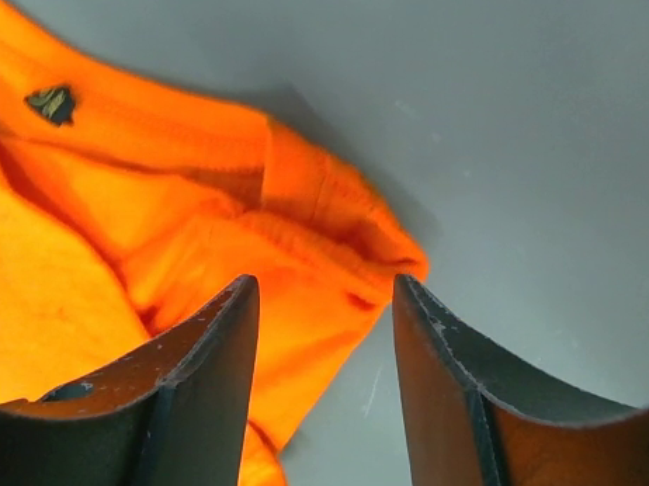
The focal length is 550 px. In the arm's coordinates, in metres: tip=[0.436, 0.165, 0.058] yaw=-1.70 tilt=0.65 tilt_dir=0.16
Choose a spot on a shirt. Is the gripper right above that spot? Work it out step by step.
Shirt: pixel (297, 235)
Spot straight below the gripper: (338, 263)
Gap right in the picture ≈ -0.013 m
Gap up in the picture ≈ 0.007 m
Picture right, in the arm's axes = (cos(yaw), sin(yaw)) = (cos(-1.70), sin(-1.70)) = (-0.129, -0.992)
Picture up, in the arm's axes = (-sin(yaw), cos(yaw)) = (0.992, -0.129)
Move = gap right × picture right + gap up × picture up = -0.013 × (-0.129, -0.992) + 0.007 × (0.992, -0.129) = (0.009, 0.012) m
Target = tip + move = (0.436, 0.165) + (0.009, 0.012) = (0.445, 0.177) m
Length of the move = √(0.009² + 0.012²) = 0.015 m
Lined up (within 0.02 m)? 0.015 < 0.02, so yes
